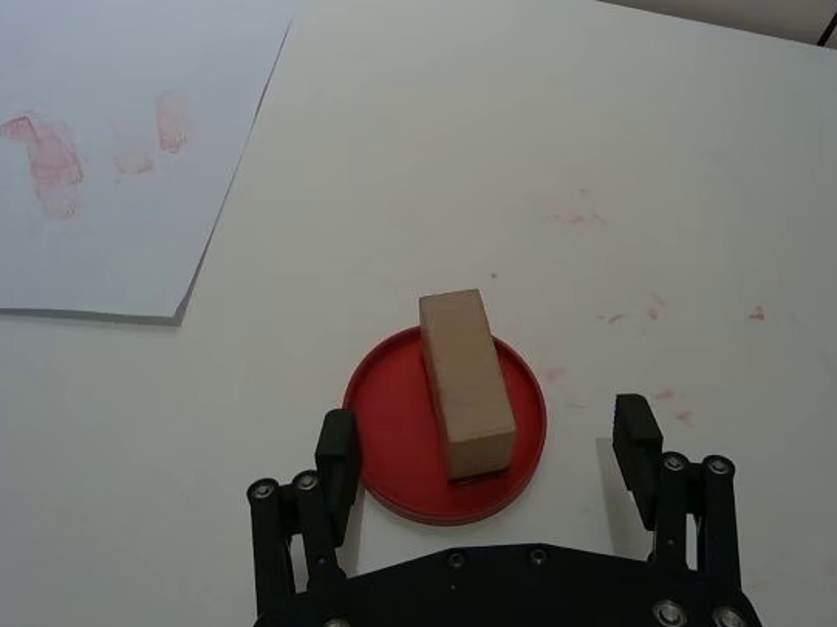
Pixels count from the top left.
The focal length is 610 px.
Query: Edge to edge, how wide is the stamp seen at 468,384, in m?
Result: 0.020 m
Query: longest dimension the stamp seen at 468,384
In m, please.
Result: 0.055 m
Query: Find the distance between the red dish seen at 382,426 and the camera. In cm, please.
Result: 19.2 cm
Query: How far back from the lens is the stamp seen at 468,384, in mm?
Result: 170 mm
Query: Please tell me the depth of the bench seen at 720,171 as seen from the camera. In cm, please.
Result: 28.7 cm
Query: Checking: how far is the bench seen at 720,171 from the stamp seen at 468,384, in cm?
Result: 18.4 cm
